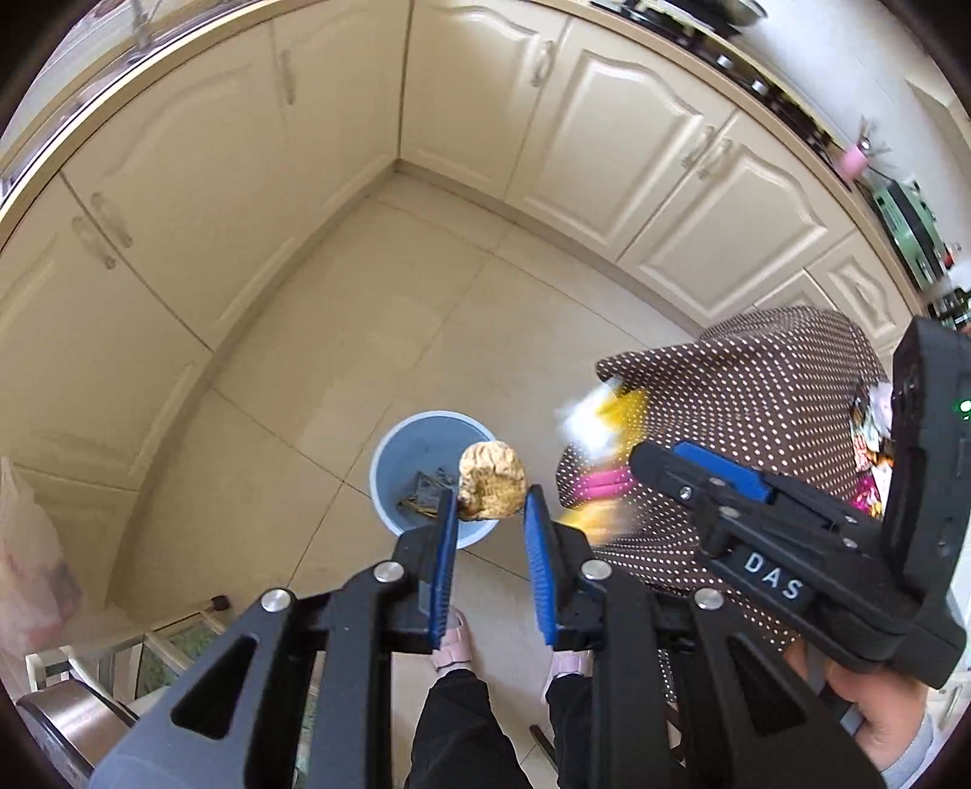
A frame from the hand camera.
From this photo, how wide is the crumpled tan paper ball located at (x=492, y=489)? 22 millimetres
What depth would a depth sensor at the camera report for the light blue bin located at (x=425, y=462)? 783 millimetres
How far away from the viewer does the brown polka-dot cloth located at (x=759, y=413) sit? 297 millimetres
